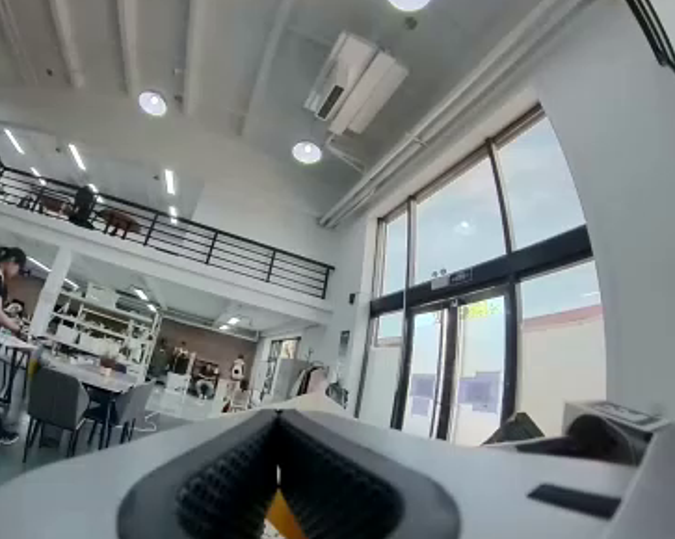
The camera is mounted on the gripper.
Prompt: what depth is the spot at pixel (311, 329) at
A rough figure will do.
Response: around 5.6 metres

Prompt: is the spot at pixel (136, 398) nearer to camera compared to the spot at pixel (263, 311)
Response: yes

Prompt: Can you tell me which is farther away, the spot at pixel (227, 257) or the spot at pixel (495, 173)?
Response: the spot at pixel (227, 257)

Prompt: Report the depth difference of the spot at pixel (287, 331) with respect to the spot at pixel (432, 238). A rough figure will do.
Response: around 1.7 metres

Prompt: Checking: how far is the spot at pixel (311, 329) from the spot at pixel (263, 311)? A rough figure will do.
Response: around 1.1 metres

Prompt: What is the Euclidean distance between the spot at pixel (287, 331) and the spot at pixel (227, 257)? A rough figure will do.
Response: around 2.1 metres

